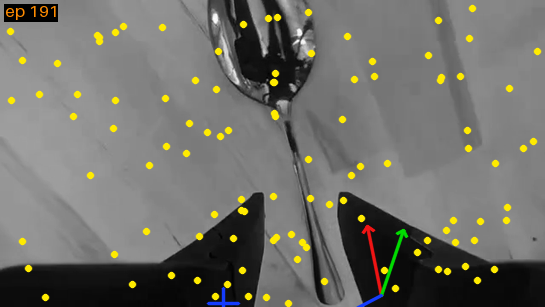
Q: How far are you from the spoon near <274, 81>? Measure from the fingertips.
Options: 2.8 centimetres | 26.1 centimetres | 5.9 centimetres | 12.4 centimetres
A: 5.9 centimetres
